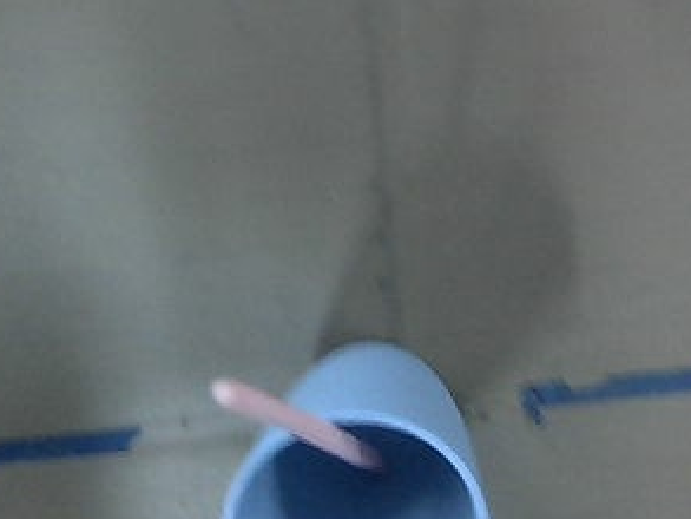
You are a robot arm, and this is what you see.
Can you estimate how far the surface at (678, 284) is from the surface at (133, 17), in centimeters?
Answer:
23 centimeters.
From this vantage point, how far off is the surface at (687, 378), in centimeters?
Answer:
42 centimeters.
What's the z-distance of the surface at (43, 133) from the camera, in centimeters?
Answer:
41 centimeters.
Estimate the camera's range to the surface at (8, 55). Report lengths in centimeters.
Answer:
41 centimeters.
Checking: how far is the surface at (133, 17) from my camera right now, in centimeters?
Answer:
40 centimeters.
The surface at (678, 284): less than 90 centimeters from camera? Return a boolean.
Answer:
True
